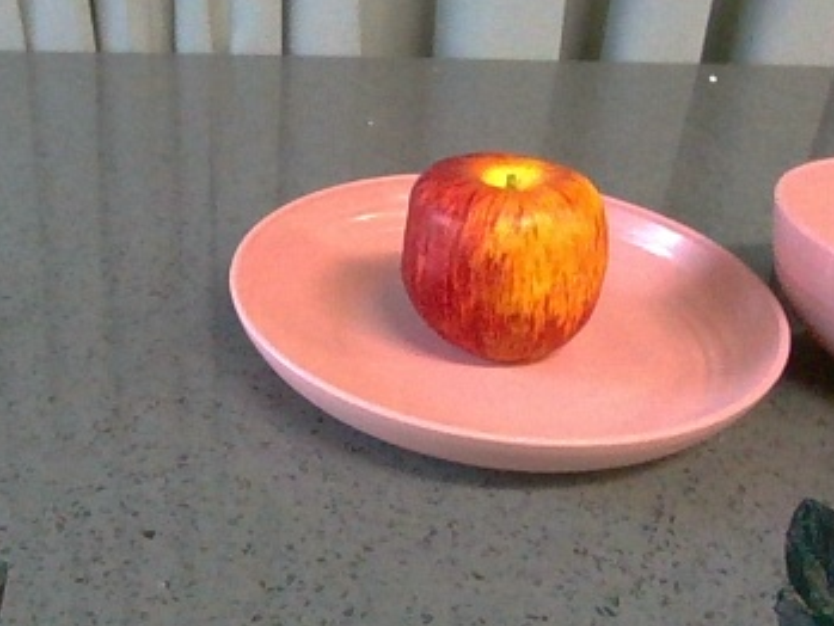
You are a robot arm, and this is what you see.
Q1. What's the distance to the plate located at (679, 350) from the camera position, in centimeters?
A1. Roughly 33.9 cm.

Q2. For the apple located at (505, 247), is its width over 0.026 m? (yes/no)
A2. Yes.

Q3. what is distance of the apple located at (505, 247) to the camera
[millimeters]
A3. Roughly 292 mm.

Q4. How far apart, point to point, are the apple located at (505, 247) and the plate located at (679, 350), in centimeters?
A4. Roughly 9.3 cm.

